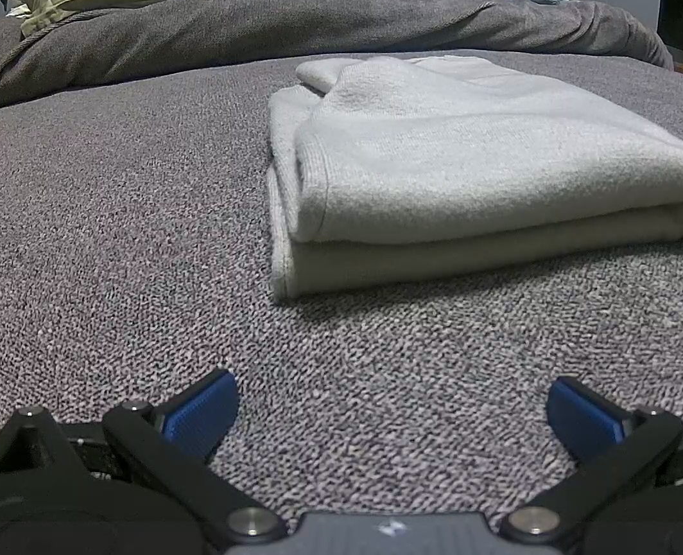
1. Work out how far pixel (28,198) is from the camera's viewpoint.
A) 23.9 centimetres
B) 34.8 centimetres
B
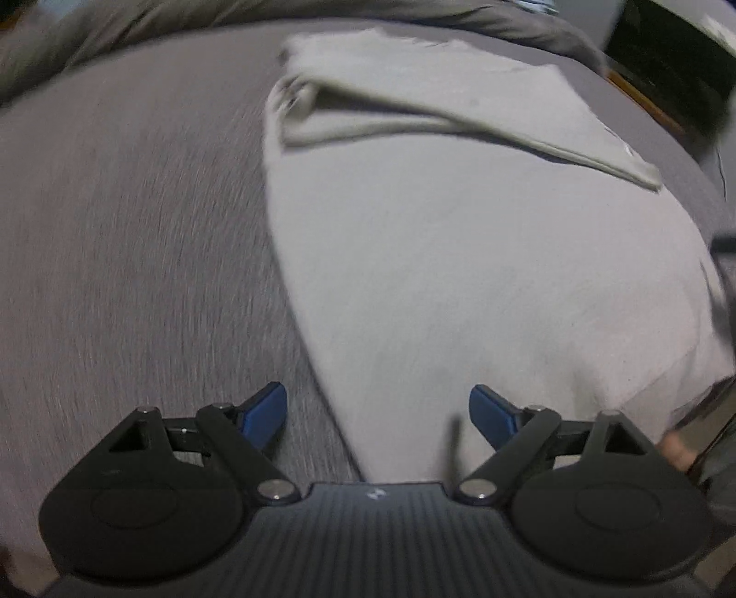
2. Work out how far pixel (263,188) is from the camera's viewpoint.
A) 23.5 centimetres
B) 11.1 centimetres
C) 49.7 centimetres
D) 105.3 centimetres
A
